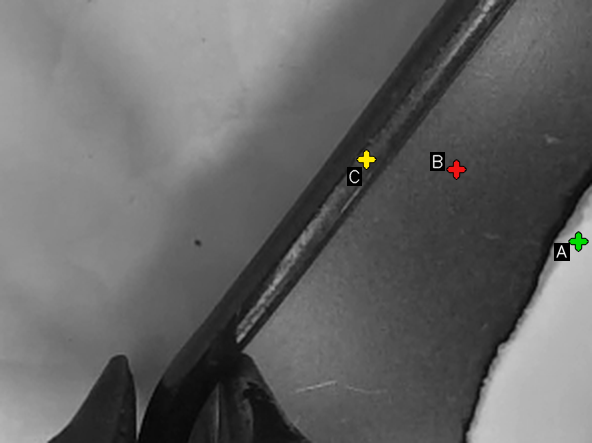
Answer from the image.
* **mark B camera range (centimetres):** 16
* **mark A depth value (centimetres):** 16
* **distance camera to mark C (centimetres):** 15
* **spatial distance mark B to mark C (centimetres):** 2
